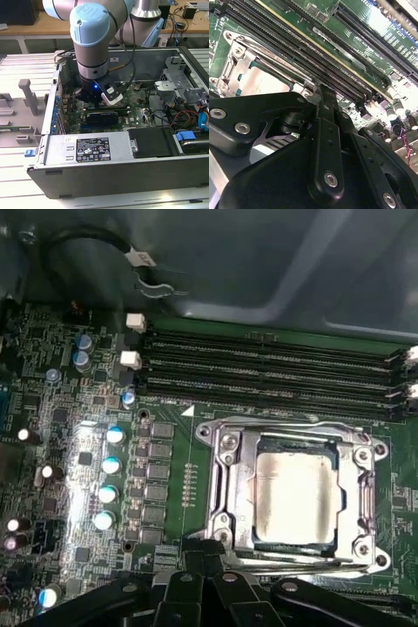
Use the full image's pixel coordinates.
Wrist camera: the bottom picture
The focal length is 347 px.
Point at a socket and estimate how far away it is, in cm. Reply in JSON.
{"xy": [225, 496], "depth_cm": 17.1}
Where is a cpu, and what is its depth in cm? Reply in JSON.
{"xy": [295, 491], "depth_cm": 17.0}
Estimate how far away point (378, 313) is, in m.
0.17
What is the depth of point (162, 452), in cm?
17.2
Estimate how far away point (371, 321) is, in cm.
18.2
